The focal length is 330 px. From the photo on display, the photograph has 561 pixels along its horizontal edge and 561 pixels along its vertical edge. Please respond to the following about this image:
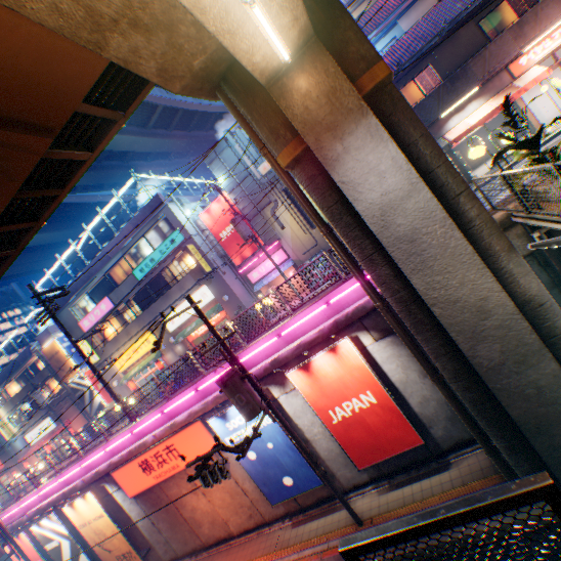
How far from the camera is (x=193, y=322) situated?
26.2 meters

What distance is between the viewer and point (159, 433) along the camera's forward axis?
14.8 metres

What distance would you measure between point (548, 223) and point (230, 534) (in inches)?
688

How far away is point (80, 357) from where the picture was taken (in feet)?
116

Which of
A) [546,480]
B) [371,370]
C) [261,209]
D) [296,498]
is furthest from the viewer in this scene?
[261,209]

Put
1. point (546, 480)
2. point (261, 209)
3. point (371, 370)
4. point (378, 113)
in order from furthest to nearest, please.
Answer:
1. point (261, 209)
2. point (371, 370)
3. point (378, 113)
4. point (546, 480)

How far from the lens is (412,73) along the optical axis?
18.4m

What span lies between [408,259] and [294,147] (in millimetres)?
3932

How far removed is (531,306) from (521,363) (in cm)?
135

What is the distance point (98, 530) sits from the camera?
668 inches

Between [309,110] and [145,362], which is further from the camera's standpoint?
[145,362]

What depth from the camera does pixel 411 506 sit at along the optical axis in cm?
1084

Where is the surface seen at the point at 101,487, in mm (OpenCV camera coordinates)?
(-9269, 10723, 17069)

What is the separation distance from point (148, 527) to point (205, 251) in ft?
55.2

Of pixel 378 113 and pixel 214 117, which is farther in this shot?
pixel 214 117

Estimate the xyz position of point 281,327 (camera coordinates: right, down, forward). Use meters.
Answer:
(0.01, 1.75, 12.49)

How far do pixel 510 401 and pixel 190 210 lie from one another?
23331 mm

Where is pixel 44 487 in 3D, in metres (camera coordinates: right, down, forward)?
(-13.68, 11.99, 19.07)

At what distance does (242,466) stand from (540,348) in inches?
473

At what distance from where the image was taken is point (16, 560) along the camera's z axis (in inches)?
783

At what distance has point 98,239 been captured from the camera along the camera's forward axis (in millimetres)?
55567

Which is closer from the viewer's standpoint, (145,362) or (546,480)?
(546,480)

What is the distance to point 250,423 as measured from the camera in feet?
41.7
